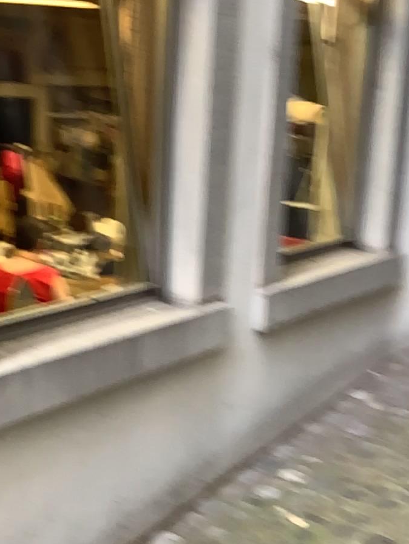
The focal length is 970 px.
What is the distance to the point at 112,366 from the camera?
2466mm

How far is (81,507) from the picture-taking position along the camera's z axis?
8.15 ft

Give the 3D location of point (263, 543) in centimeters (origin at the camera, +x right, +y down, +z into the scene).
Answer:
(17, 80, 285)

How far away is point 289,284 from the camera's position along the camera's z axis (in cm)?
325

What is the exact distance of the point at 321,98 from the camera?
3346mm

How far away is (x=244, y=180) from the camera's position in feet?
9.50

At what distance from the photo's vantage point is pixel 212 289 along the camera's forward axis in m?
2.93

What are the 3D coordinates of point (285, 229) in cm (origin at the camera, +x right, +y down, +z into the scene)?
(26, -14, 322)

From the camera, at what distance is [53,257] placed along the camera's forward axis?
14.5 feet

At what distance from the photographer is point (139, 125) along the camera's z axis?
3099mm

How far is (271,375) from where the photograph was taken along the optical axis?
10.6 feet
